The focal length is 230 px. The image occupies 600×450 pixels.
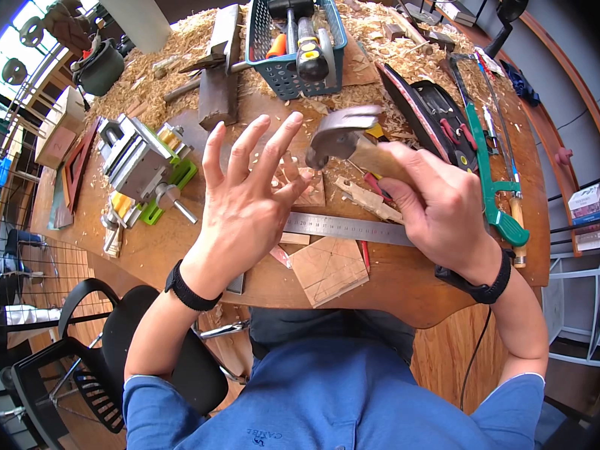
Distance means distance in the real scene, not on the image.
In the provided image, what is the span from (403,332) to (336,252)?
0.301 metres

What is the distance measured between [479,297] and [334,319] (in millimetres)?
306

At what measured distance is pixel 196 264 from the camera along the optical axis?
0.217 metres

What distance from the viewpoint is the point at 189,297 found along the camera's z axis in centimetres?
21.4

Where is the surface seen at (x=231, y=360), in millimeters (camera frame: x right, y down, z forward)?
(-348, 689, 984)

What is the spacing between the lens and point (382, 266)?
31.7 centimetres

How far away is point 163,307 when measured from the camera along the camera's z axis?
0.725ft

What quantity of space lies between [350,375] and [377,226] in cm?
21.8

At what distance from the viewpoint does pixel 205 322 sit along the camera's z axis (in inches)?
40.17

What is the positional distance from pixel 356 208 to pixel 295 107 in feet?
0.669

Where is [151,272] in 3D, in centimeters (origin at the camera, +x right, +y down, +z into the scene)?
(-25.5, 8.1, 33.1)

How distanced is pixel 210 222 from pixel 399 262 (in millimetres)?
263

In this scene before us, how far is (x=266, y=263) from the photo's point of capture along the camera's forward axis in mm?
323

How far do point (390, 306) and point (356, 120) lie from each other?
0.265 metres

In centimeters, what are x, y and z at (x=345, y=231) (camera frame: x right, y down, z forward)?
(6.2, 0.9, 31.2)

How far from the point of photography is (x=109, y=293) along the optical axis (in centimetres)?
55.5

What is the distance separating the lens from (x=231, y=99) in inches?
13.27

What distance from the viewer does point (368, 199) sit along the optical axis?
1.037 feet
